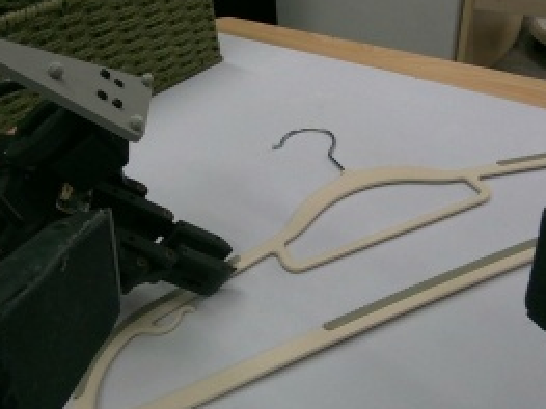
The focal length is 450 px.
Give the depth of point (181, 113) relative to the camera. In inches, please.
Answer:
17.9in
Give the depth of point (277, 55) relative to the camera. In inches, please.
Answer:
21.1in
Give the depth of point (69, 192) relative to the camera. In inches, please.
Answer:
8.7in
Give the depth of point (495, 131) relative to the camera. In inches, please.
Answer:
14.4in
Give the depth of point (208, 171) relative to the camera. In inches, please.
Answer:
14.7in
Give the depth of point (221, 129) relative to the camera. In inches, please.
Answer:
16.6in
